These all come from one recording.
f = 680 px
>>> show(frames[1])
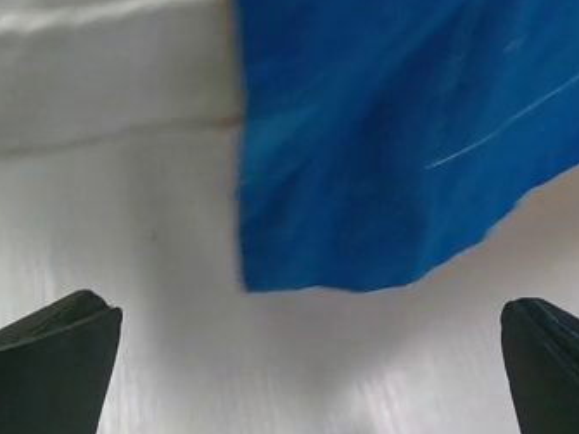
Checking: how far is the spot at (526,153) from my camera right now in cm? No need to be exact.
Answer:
Somewhere near 18 centimeters.
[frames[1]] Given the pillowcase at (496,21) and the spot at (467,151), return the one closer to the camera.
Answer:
The pillowcase at (496,21) is closest.
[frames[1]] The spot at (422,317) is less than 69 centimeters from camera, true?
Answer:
yes
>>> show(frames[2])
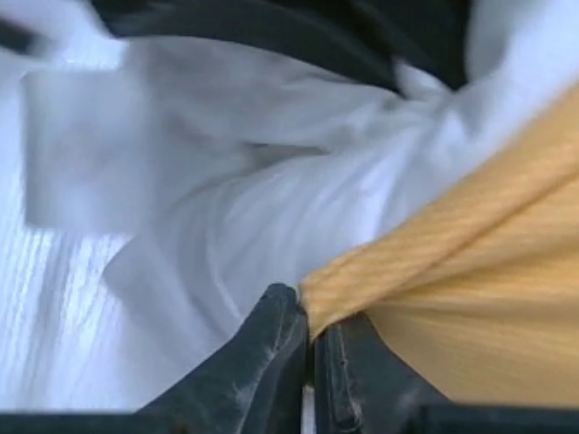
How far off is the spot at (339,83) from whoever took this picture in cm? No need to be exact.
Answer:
Close to 17 centimeters.
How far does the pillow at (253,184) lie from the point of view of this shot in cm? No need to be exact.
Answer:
Looks like 17 centimeters.
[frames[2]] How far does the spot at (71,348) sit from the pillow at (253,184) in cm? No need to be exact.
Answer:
The distance is about 19 centimeters.
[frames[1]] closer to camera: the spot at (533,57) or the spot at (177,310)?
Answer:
The spot at (533,57).
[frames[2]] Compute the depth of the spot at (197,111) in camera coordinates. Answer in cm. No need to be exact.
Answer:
Looks like 19 centimeters.
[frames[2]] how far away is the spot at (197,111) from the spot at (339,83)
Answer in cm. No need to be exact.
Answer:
That's roughly 4 centimeters.
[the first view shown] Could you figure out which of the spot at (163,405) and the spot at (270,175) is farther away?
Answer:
The spot at (163,405), I'd say.
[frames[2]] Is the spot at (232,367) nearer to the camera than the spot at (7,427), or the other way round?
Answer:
That would be the spot at (7,427).
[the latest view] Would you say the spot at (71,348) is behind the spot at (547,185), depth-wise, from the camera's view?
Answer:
yes
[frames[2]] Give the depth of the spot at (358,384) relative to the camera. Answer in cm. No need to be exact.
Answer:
9 centimeters, roughly.
